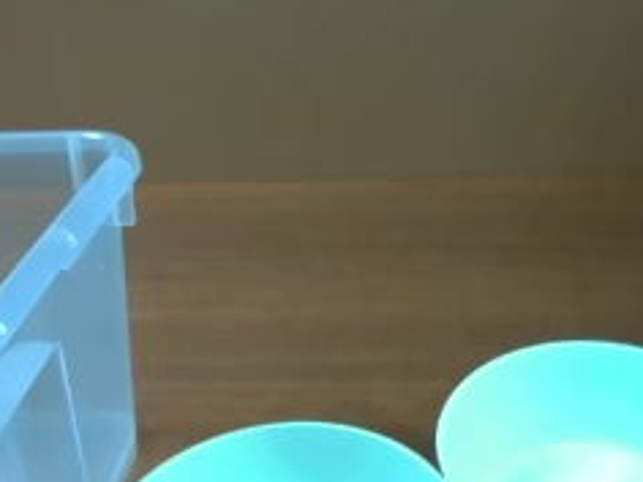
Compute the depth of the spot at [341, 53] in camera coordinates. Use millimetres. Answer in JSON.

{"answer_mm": 597}

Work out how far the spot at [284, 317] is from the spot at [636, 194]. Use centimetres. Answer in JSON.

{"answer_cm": 26.8}

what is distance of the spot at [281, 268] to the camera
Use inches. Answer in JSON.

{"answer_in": 20.9}

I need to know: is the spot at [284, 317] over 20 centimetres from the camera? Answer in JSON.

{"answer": true}

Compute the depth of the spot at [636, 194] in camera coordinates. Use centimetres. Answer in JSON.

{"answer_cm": 58.9}

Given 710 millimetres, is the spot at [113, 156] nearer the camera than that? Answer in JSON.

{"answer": true}

